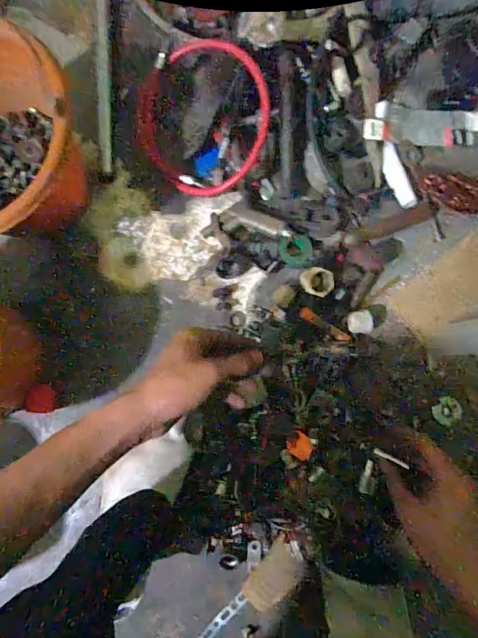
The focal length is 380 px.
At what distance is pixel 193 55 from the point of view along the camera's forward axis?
0.51 m

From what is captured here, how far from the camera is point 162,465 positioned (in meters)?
0.47

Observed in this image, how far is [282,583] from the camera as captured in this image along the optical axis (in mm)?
468

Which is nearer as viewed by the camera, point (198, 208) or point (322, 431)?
point (322, 431)

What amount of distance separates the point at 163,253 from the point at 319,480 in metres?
0.36

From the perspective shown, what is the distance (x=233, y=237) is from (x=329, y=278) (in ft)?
0.46

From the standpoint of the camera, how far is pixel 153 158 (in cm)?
54.0

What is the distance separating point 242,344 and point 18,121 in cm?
41.2

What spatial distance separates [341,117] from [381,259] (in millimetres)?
199

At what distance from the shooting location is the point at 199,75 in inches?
20.19

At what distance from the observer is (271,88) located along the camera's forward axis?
19.58 inches

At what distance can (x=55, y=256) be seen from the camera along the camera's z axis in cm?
48.2

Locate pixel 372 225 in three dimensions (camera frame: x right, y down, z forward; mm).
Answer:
(179, -126, 505)

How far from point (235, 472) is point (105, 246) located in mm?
354

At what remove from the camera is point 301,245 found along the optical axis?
0.49 meters

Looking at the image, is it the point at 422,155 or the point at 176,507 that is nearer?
the point at 176,507

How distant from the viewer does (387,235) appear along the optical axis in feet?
1.66

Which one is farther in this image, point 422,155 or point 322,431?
point 422,155

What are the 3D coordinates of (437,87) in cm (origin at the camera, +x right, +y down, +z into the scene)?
(27.8, -32.3, 52.7)

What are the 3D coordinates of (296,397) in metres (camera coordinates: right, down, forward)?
(0.072, 0.098, 0.474)

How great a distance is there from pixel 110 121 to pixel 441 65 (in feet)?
1.53
